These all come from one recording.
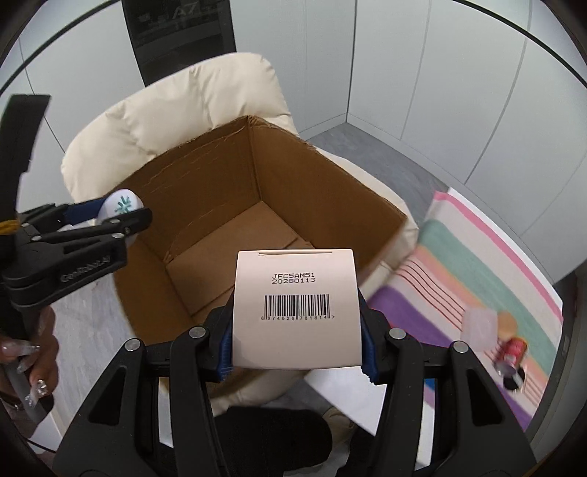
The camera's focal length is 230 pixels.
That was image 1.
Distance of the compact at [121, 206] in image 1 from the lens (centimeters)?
15.6

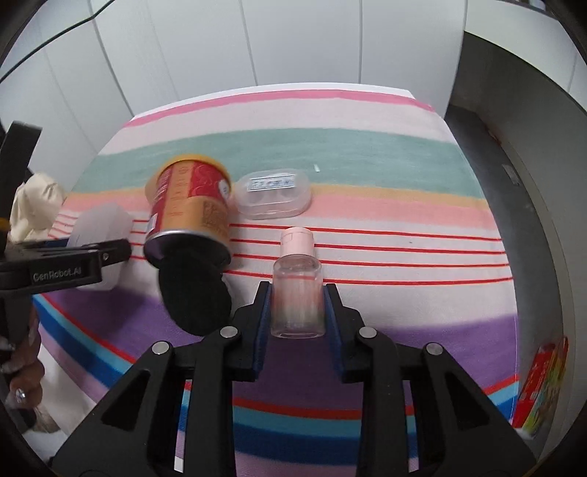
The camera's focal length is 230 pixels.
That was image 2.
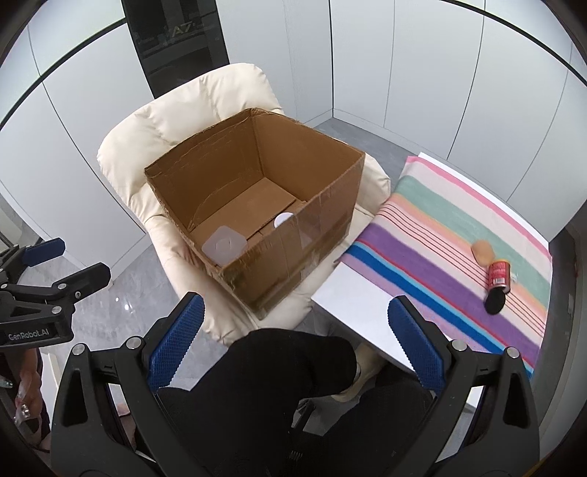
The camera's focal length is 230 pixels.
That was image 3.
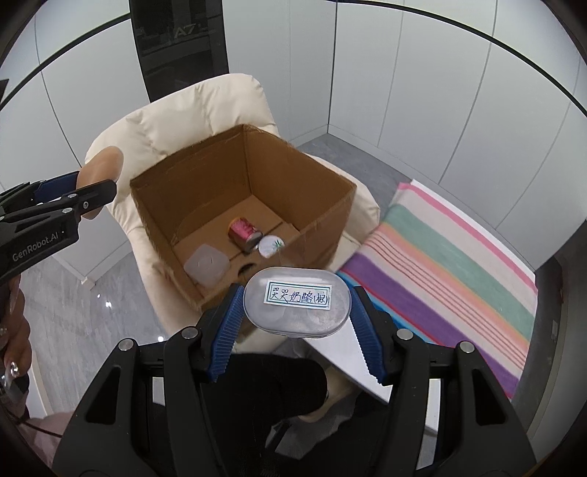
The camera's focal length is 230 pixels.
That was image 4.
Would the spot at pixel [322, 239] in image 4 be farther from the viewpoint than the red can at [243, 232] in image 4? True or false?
False.

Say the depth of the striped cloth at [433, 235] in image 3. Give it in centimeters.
42.5

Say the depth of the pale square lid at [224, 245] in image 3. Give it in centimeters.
46.4

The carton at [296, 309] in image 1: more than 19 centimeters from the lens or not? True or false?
False.

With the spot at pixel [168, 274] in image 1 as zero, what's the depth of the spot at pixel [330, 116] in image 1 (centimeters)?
91.0

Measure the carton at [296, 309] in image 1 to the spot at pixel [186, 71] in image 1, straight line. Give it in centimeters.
50.4

